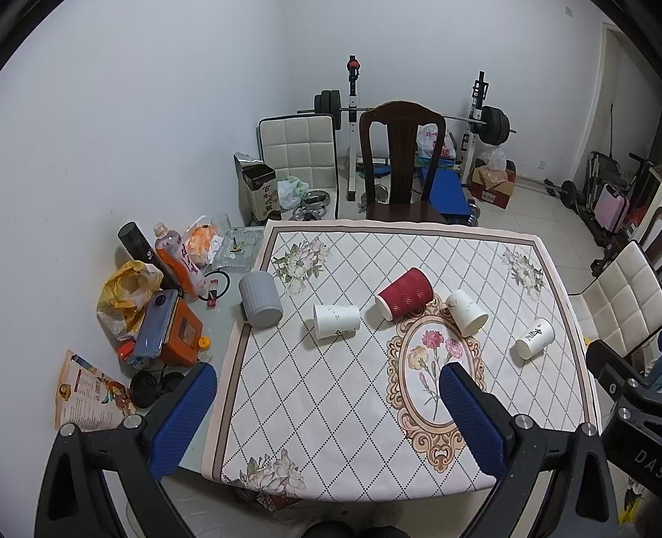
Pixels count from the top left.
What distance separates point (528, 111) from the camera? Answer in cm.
Somewhere near 170.7 cm.
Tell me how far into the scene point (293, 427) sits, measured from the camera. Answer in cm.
43.9 cm from the camera.
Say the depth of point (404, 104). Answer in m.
About 1.052 m.
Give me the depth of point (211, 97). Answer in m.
The depth is 0.784 m.
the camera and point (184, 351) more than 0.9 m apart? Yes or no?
no
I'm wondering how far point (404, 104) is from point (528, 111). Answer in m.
My estimate is 1.811 m.
